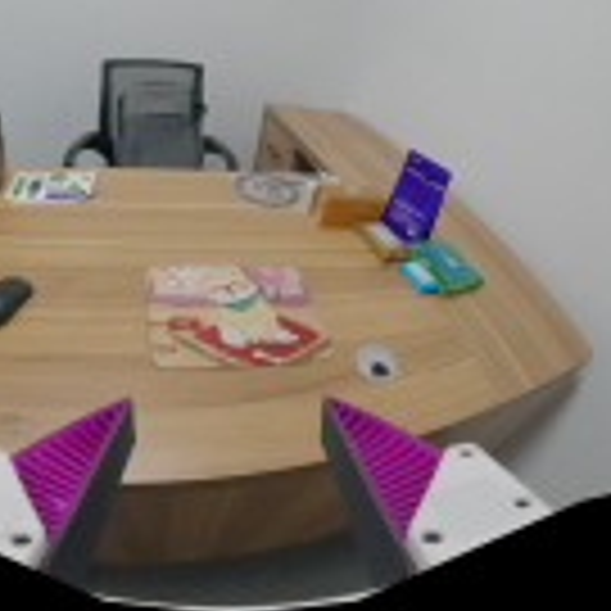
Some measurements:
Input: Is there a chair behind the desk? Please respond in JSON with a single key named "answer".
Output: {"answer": "yes"}
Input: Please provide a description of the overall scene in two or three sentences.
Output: The photo shows a wooden desk with a curved edge in a room with plain, pale walls, and a dark office chair stands behind it. Various items rest on the desk, including an illustrated mat or board, a purple upright item and several small packages. Two gripper fingers with magenta ridged inner surfaces extend into the foreground.
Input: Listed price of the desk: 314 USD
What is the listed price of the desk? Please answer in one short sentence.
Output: The listed price of the desk is 314 USD.
Input: Estimate how far from the lens the purple standing card near [414, 196] is. [cm]
Output: 85.4 centimetres
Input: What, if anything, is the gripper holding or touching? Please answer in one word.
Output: Nothing
Input: For the log: distance between the purple standing card near [414, 196] and the point near [233, 314]? [cm]
Output: 51.7 centimetres
Input: I'd like to know the distance between the small black mouse near [2, 300] and the wooden conference table near [110, 386]. [cm]
Output: 20.3 centimetres
Input: how far away is the small black mouse near [2, 300] from the camera in this shot
[cm]
Output: 42.4 centimetres
